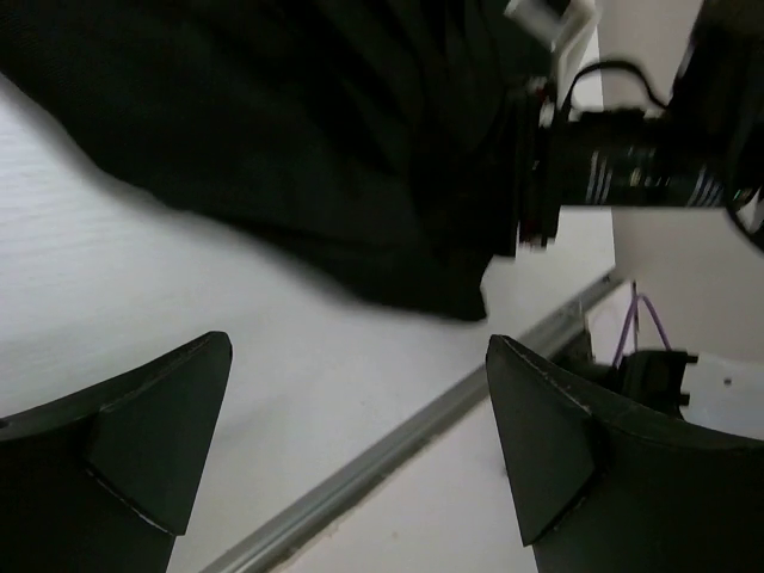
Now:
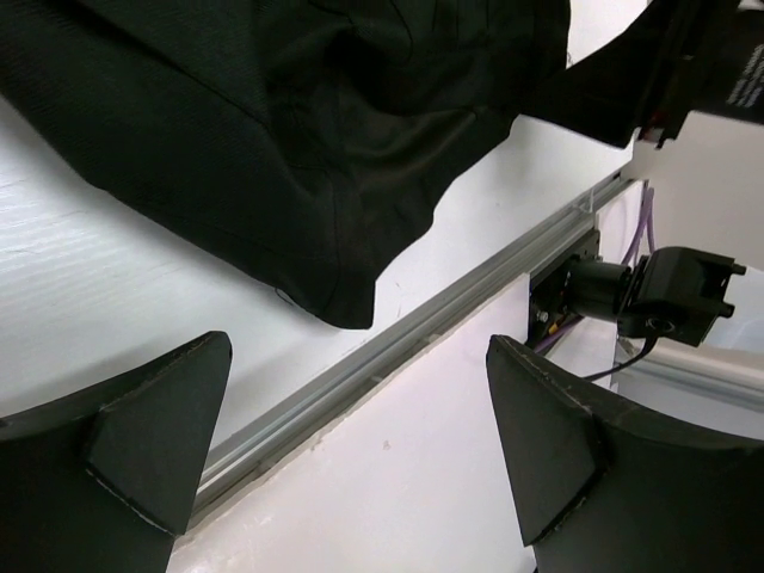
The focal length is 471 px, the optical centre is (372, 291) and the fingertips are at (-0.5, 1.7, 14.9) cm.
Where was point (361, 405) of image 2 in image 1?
[371, 498]
